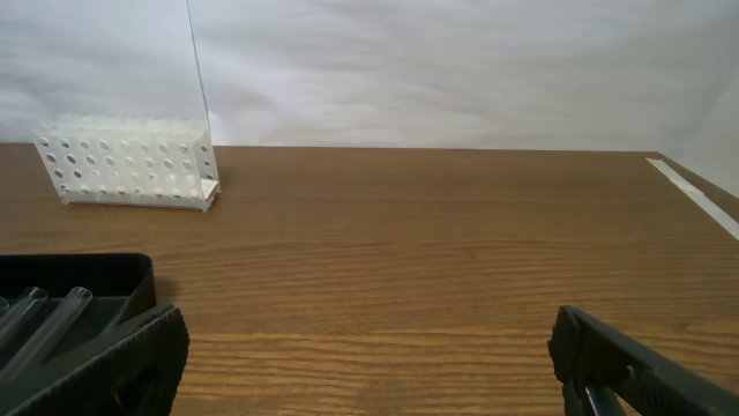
wrist-cam vertical offset from the gripper axis to the test tube seen at (50, 333)	0.143 m down.
the test tube seen at (50, 333) forward distance from tips along the gripper's pointing direction	0.130 m.
side shift to align with the test tube seen at (50, 333)	0.244 m left.
forward reach from the gripper tips to the translucent white rack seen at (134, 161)	0.323 m.
TCP lateral offset to the translucent white rack	0.270 m left.
